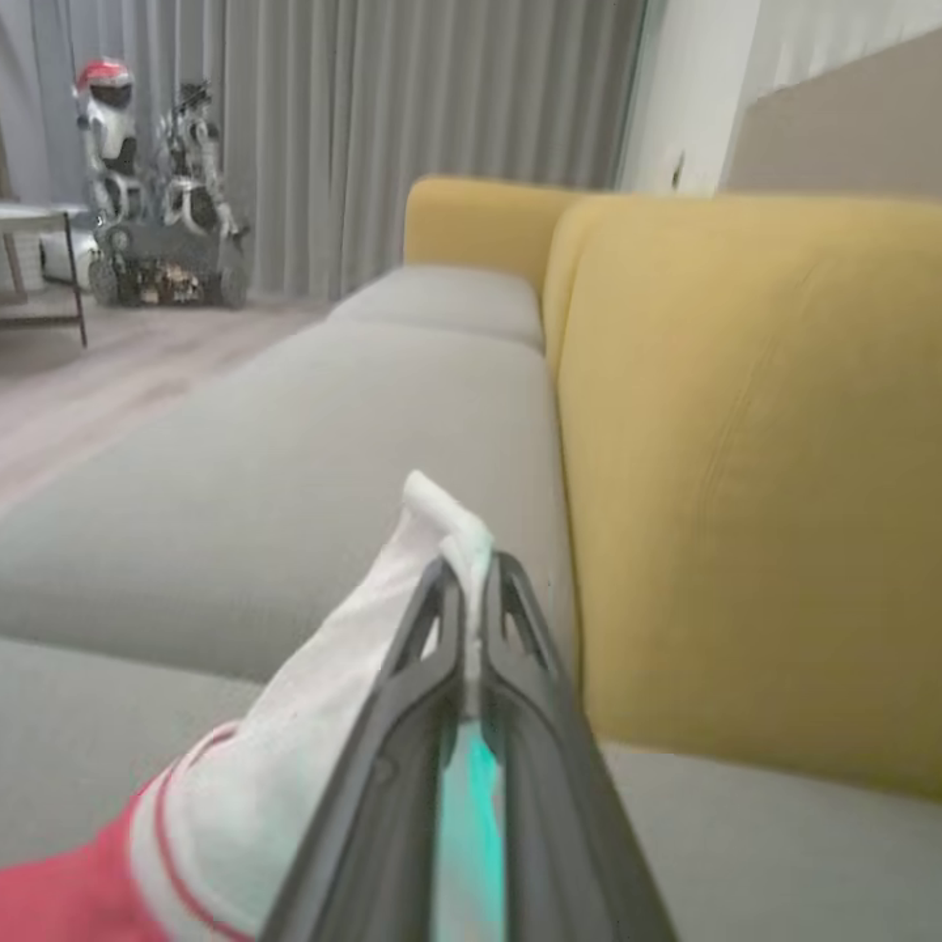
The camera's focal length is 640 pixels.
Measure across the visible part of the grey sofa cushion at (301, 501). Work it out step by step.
Physical size: about 58.6 cm
Edges: (6, 517), (561, 487)
Size in pixels = sqrt((561 - 6)^2 + (517 - 487)^2) = 556 px
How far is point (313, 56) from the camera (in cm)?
311.8
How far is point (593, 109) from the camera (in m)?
3.13
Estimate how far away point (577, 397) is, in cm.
93.7
